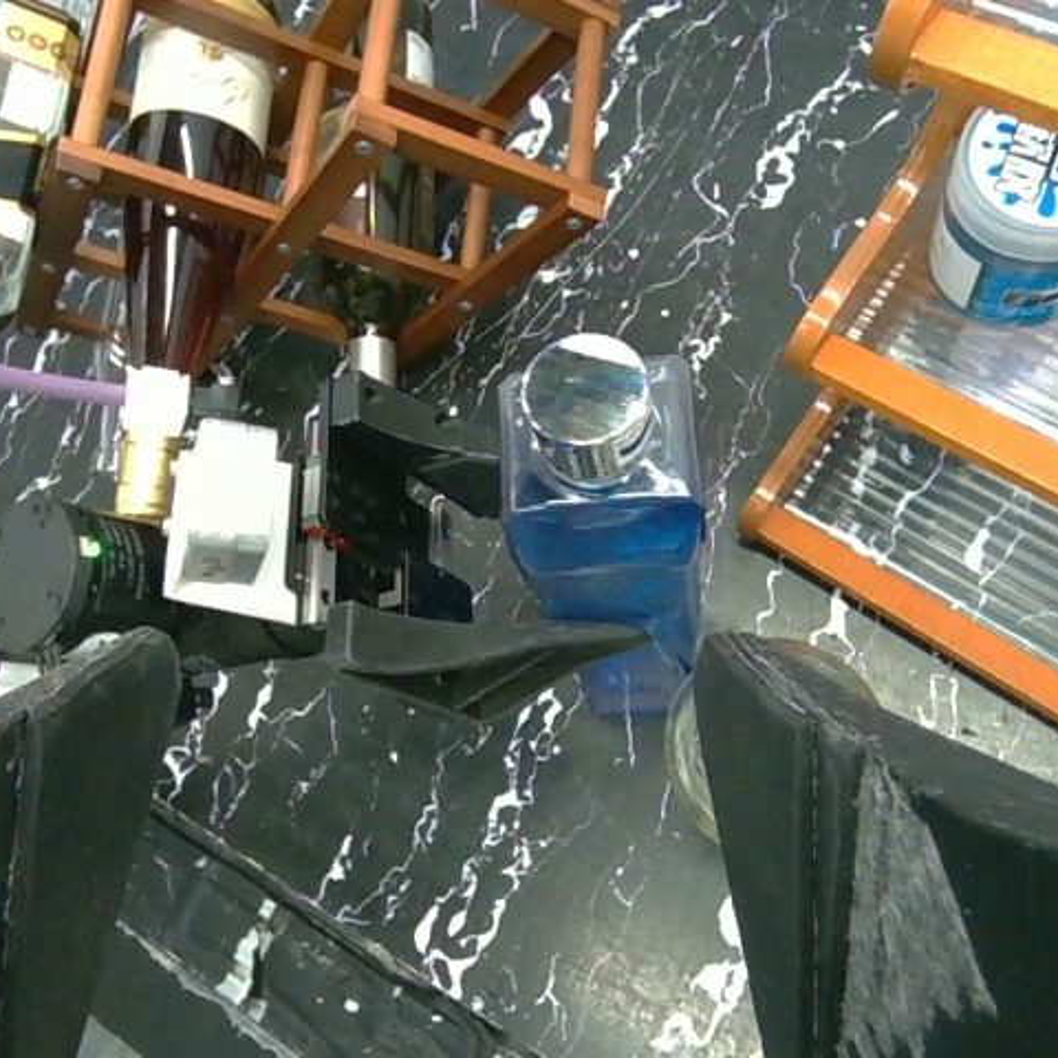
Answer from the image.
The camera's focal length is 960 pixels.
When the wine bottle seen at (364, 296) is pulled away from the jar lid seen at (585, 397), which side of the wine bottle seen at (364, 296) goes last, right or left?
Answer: right
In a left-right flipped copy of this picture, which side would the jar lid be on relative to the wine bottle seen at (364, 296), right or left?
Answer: left
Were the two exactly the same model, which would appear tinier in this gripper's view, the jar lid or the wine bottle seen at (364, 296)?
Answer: the wine bottle
